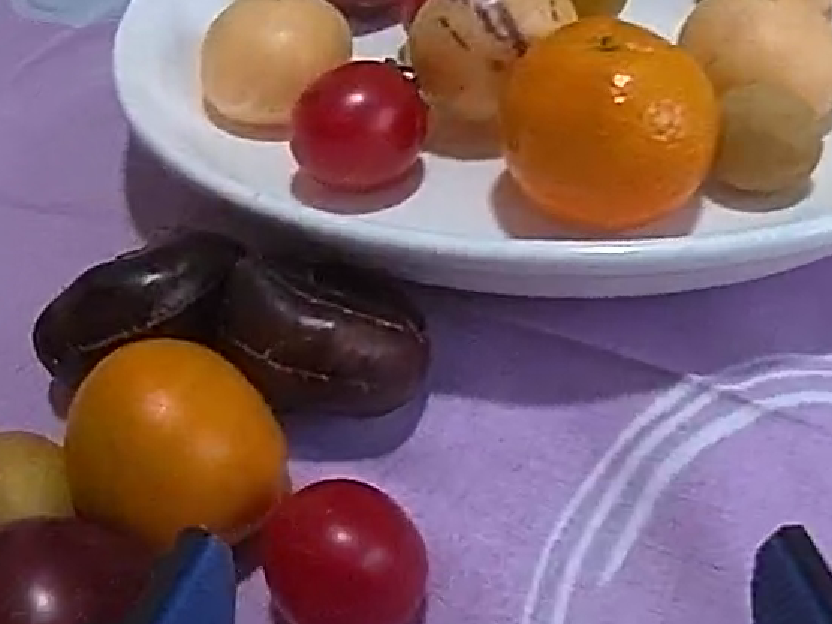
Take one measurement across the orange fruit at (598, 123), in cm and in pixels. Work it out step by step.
Real span ≈ 4.6 cm
Opposite edges: (503, 110), (718, 140)
Span in the image = √((718 − 503)² + (140 − 110)²) = 217 px
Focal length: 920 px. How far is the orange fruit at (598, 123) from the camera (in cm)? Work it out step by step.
Distance = focal length × real span / span in the image = 920 × 4.6 / 217 = 19.5 cm
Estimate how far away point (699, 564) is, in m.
0.155
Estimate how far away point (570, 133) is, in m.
0.185
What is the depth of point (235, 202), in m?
0.176
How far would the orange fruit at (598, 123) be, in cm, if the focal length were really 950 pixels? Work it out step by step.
Distance = focal length × real span / span in the image = 950 × 4.6 / 217 = 20.1 cm
